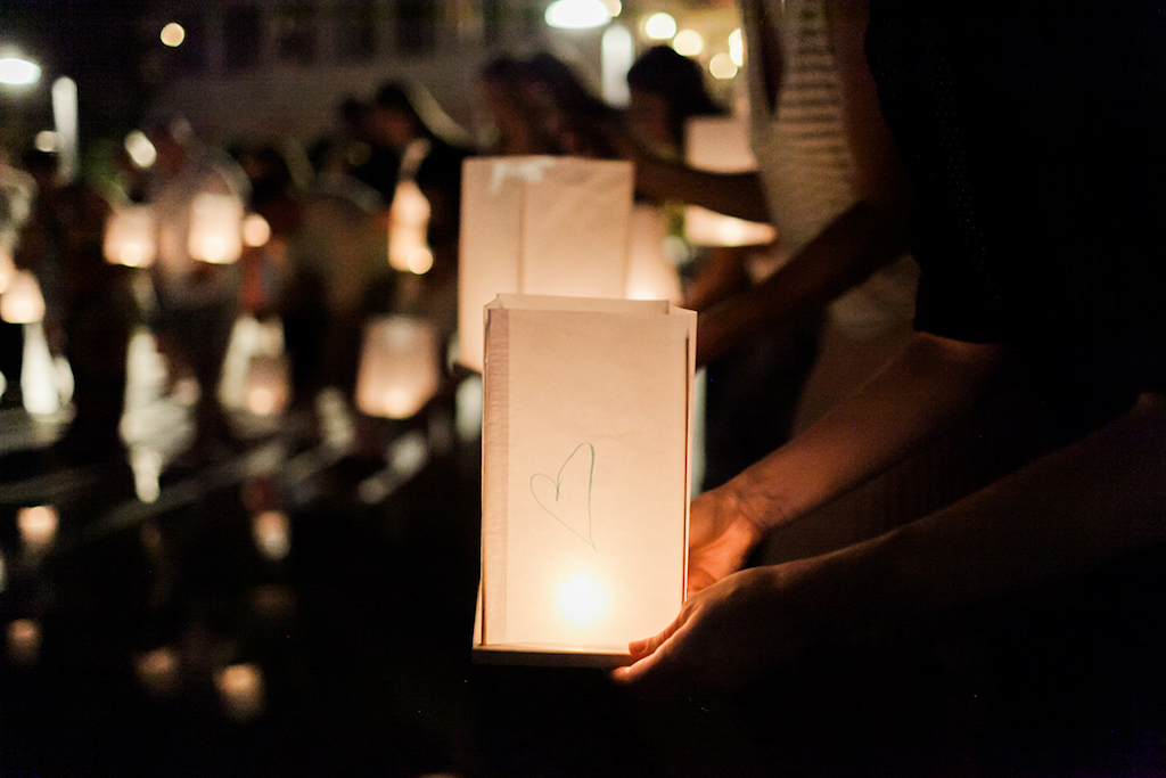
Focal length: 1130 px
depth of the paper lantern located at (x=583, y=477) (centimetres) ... 81.3
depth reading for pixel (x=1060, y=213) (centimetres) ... 74.0
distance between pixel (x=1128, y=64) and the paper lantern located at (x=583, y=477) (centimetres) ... 44.9
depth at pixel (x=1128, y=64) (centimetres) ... 71.6
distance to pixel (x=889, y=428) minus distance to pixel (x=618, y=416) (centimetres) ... 13.9
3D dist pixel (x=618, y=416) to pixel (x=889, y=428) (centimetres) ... 26.8
